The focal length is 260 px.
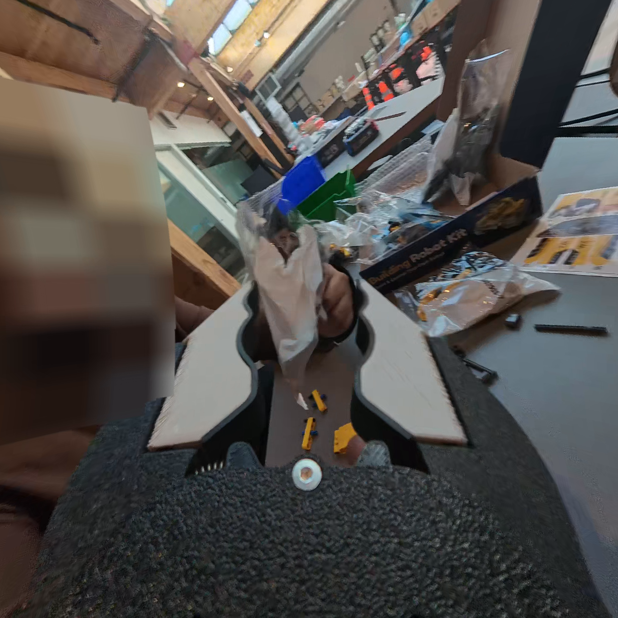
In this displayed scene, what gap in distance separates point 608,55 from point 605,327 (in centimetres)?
58.5

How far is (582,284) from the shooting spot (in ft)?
0.783

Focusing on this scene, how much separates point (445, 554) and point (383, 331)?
6.4cm

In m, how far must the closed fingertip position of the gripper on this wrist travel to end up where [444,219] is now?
0.321

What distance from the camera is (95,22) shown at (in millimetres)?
3261

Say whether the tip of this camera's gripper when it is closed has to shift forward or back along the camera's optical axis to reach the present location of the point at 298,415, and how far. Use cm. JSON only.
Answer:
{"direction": "forward", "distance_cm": 21.5}

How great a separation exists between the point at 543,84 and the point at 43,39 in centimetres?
515.3

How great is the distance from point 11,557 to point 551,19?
2.317 feet

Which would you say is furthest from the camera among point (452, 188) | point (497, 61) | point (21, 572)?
point (452, 188)

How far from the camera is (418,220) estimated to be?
0.407m

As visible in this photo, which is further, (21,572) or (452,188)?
(452,188)

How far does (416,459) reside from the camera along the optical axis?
6.2cm

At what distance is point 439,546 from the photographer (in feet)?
0.140

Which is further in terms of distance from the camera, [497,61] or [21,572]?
[497,61]

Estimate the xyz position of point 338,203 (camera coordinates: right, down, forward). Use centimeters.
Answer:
(7.2, -25.4, 62.5)

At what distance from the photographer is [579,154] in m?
0.345

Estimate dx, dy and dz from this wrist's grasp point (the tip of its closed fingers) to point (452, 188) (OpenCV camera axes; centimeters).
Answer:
(25.0, -19.5, 29.7)

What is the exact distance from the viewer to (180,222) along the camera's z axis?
4.410 metres

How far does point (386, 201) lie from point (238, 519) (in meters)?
0.519

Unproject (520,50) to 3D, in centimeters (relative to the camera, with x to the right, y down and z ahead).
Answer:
(26.8, -32.8, 32.8)

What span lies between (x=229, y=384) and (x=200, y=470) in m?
0.022

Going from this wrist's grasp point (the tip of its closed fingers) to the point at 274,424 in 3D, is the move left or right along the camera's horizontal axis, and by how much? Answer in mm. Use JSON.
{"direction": "left", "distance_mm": 51}

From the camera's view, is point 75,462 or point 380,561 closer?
point 380,561

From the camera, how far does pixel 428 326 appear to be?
28.7 cm

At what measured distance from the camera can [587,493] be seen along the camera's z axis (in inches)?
6.24

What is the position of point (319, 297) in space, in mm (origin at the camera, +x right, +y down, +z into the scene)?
(6, -7, 152)

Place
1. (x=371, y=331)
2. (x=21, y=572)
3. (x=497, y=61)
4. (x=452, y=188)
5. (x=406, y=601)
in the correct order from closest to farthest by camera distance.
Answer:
1. (x=406, y=601)
2. (x=371, y=331)
3. (x=21, y=572)
4. (x=497, y=61)
5. (x=452, y=188)
